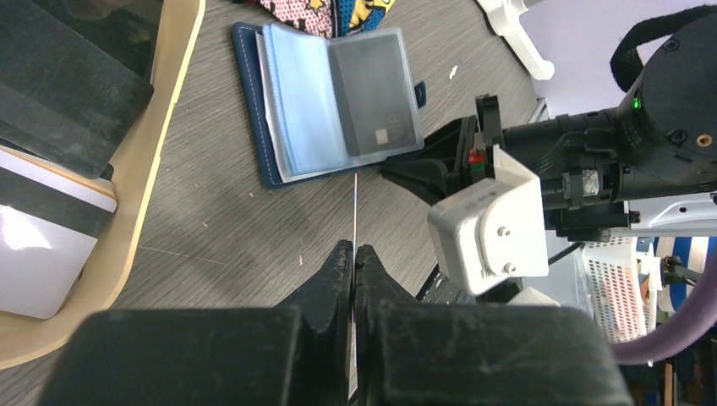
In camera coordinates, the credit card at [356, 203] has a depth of 12 inches.
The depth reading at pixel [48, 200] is 6 inches.
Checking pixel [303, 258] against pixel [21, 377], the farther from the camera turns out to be pixel [303, 258].
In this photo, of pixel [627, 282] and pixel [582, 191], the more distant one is pixel [627, 282].
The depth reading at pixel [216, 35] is 9 inches.
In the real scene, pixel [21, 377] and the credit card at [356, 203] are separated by 8 inches, point to point.
